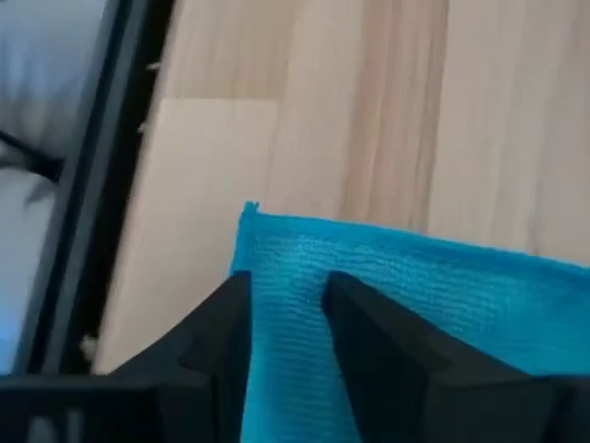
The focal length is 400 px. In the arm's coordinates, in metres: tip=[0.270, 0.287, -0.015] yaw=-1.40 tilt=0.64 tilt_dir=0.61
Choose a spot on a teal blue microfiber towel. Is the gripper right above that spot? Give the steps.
Teal blue microfiber towel: pixel (562, 319)
Going straight down, the gripper lands at: (302, 290)
Offset right in the picture ≈ 0.061 m
Offset up in the picture ≈ -0.007 m
Picture right, in the arm's axes = (cos(yaw), sin(yaw)) = (cos(-1.40), sin(-1.40)) = (0.170, -0.985)
Picture up, in the arm's axes = (-sin(yaw), cos(yaw)) = (0.985, 0.170)
Move = offset right · picture right + offset up · picture up = 0.061 · (0.170, -0.985) + (-0.007) · (0.985, 0.170) = (0.003, -0.061) m
Goal = tip + move = (0.270, 0.287) + (0.003, -0.061) = (0.273, 0.226) m
Length of the move = √(0.003² + (-0.061)²) = 0.061 m
Lined up (within 0.02 m)? 0.061 ≥ 0.02, so no
